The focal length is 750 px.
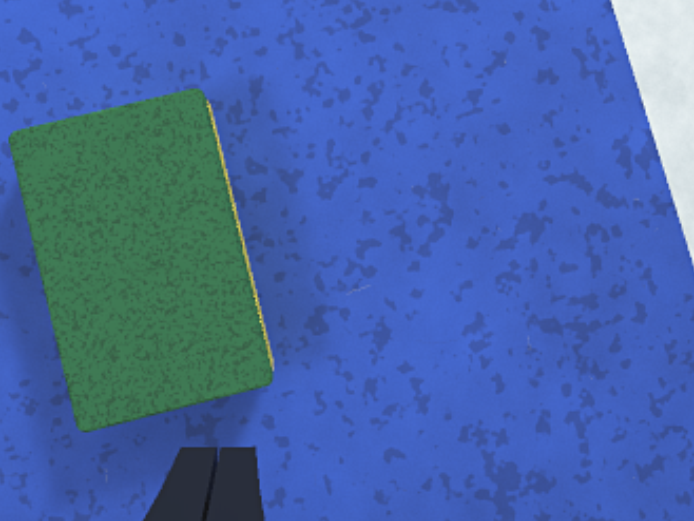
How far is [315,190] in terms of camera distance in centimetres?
28.6

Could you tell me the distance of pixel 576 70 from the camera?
0.964 feet

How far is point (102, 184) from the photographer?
24.9 centimetres

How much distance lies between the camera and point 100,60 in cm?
27.6

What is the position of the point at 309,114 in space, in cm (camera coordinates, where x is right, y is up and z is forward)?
(-1.5, 5.6, 28.4)

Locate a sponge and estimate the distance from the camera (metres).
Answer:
(142, 258), 0.251 metres

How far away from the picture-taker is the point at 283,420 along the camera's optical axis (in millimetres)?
288

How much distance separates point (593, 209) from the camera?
297 mm

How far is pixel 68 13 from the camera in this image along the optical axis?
0.274 m

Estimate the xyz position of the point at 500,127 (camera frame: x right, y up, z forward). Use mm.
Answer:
(60, 52, 292)

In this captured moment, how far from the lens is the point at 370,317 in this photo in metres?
0.290
